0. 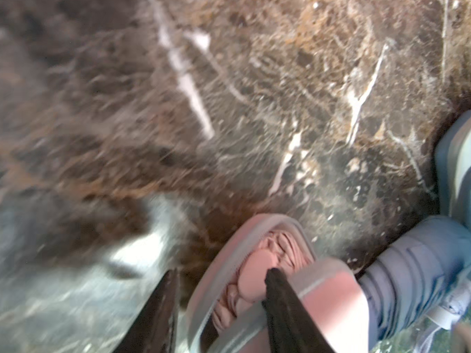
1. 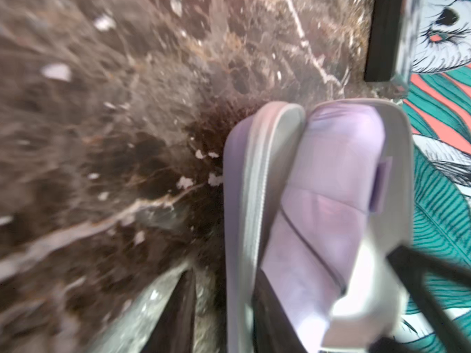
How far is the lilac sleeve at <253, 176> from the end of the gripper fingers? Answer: 1.8 in
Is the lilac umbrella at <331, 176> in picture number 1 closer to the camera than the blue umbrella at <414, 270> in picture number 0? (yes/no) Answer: yes
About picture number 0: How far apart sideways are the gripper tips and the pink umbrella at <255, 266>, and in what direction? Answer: 0.7 in right
